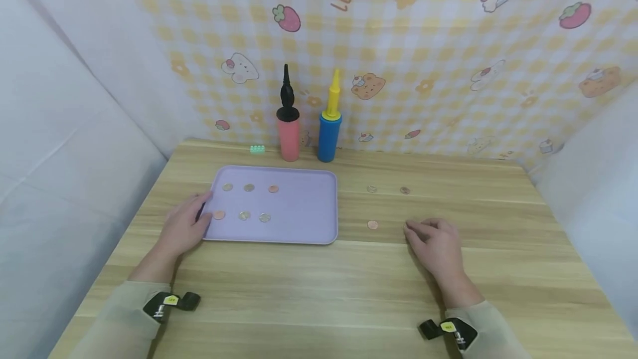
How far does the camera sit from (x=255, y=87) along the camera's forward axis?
509mm

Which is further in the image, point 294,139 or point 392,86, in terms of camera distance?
point 294,139

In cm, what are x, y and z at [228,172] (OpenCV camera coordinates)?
(-24.4, -2.1, 59.9)

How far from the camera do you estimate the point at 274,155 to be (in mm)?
651

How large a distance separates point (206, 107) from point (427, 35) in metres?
0.506

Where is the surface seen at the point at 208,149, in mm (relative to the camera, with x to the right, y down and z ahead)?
(-314, -93, 637)

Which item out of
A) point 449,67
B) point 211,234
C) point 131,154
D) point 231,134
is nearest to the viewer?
point 449,67

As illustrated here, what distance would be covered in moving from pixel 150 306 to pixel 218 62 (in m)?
0.491

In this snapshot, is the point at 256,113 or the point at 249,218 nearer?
the point at 249,218

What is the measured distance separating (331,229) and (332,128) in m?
0.260

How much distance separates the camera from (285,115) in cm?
51.9

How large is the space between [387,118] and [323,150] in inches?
7.32

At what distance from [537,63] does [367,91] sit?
352 millimetres

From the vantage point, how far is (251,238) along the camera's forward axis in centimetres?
49.1

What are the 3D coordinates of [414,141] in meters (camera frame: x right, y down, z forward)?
(0.256, -0.119, 0.649)

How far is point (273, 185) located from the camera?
58.2 cm

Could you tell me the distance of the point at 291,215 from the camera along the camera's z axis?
53.2 cm

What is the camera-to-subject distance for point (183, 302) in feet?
1.295

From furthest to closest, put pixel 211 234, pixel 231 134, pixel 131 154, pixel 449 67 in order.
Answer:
pixel 231 134 > pixel 131 154 > pixel 211 234 > pixel 449 67

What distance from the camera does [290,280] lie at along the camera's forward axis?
448 millimetres

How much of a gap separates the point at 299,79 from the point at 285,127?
0.124m

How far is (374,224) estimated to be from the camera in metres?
0.536
